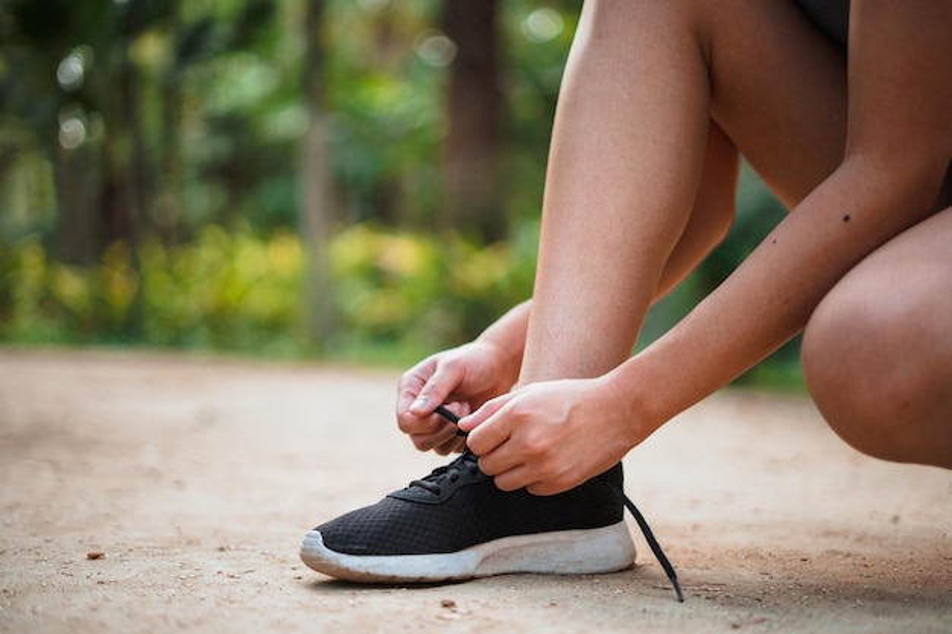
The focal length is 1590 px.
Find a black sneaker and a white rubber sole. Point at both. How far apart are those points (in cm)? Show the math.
Black sneaker: at (475, 531), depth ≈ 126.3 cm
White rubber sole: at (484, 558), depth ≈ 127.9 cm
Difference across the image ≈ 2.5 cm
Depth difference = 127.9 - 126.3 = 1.6 cm
Total distance = √(difference across the image² + depth difference²) = √(2.5² + 1.6²) = 3.0 cm
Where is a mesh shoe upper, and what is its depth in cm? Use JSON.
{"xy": [467, 514], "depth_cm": 126.2}
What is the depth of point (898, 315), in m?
1.100
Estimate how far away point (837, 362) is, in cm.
112.4
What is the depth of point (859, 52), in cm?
119.3
